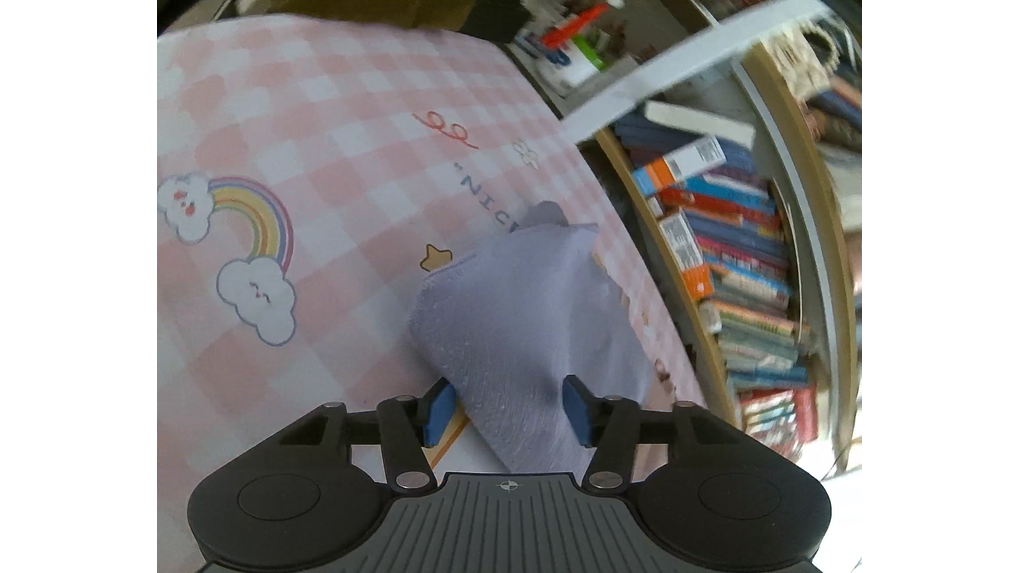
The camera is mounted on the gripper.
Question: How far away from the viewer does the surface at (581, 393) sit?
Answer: Roughly 11.7 cm

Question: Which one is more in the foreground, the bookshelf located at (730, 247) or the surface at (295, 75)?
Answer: The surface at (295, 75)

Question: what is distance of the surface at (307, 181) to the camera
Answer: Roughly 13.6 cm

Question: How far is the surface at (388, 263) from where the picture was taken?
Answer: Roughly 16.0 cm

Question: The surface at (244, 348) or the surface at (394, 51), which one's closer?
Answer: The surface at (244, 348)

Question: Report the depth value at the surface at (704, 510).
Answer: Roughly 4.5 cm

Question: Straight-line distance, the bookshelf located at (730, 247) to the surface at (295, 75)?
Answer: Roughly 59.8 cm

